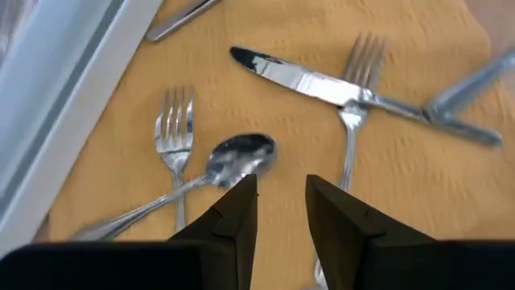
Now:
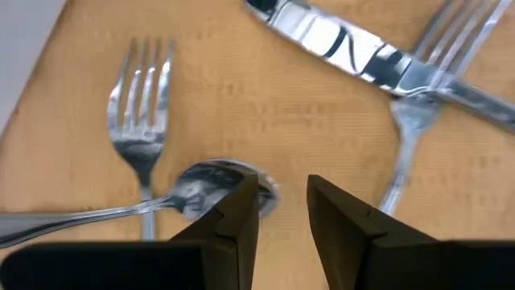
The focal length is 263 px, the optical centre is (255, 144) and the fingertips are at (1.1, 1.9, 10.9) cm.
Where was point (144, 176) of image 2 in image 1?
[178, 174]
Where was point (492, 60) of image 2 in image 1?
[390, 80]
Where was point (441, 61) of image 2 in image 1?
[362, 83]
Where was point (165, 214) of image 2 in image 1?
[192, 195]
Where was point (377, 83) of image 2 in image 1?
[327, 100]
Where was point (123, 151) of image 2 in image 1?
[165, 159]
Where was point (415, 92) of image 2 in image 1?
[352, 103]
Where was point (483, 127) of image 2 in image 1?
[399, 121]
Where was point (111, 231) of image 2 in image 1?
[155, 217]
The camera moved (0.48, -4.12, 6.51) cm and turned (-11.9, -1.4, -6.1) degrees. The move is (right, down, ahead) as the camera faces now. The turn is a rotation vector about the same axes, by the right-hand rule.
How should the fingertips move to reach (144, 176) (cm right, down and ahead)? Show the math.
Same point in image 1: (178, 174)
Lens distortion: small
With the camera's turn undone = (178, 174) rotated by (11.9, 1.4, 6.1) degrees = (185, 111)
Parallax in y = 111 − 176 = -65 px
Pixels from centre = 111 − 144 = -33 px
Depth = (focal length × move down − pixels from centre × move ahead) ÷ parallax = (263 × (-4.12) − (-33) × 6.51) ÷ (-65) = (-1083.56 − (-214.83)) ÷ (-65) = -868.73 ÷ (-65) = 13.4 cm
Right of the camera = (x − centre x) × depth ÷ focal length = (144 − 255) × 13.4 ÷ 263 = -5.7 cm
Down from the camera = (y − centre y) × depth ÷ focal length = (176 − 144) × 13.4 ÷ 263 = 1.6 cm
Offset = (right, down, depth) − fingertips = (-5.7, 1.6, 13.4) − (1.1, 1.9, 10.9) = (-6.8, -0.3, 2.5) cm
Between the fingers? no
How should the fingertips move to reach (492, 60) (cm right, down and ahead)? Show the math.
Same point in image 1: (390, 80)
Lens distortion: small
With the camera's turn undone = (390, 80) rotated by (11.9, 1.4, 6.1) degrees = (418, 34)
Parallax in x = 418 − 492 = -74 px
Pixels from centre = 418 − 255 = 163 px
Depth = (focal length × move right − pixels from centre × move ahead) ÷ parallax = (263 × 0.48 − 163 × 6.51) ÷ (-74) = (126.24 − 1061.13) ÷ (-74) = -934.89 ÷ (-74) = 12.6 cm
Right of the camera ≈ 11.5 cm
Down from the camera ≈ -4.1 cm
Offset = (right, down, depth) − fingertips = (11.5, -4.1, 12.6) − (1.1, 1.9, 10.9) = (10.4, -6.0, 1.7) cm
Between the fingers? no
